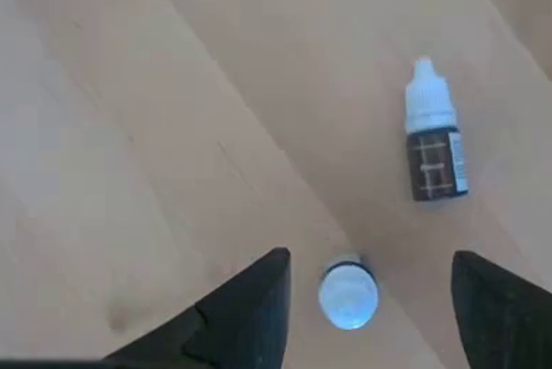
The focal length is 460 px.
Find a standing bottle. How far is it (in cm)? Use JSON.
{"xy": [348, 296], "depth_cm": 13.2}
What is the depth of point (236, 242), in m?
0.171
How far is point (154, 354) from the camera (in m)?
0.060
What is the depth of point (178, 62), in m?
0.171
